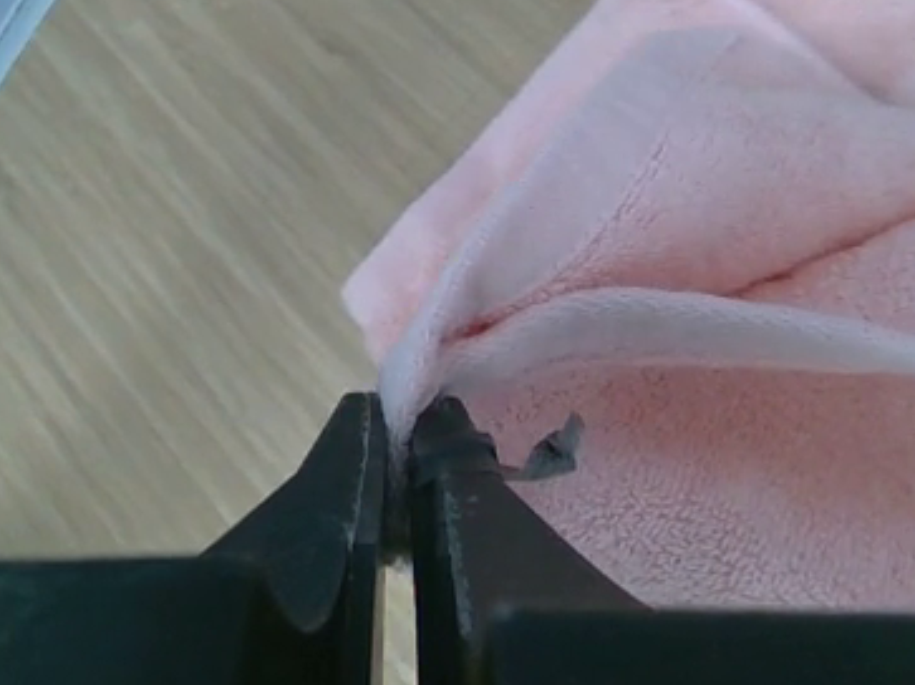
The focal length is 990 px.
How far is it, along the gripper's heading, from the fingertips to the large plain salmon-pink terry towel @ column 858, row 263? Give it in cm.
7
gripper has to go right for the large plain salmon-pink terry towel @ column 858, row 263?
Yes
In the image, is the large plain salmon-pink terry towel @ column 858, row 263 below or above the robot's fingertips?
Above
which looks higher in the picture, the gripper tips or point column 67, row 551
The gripper tips
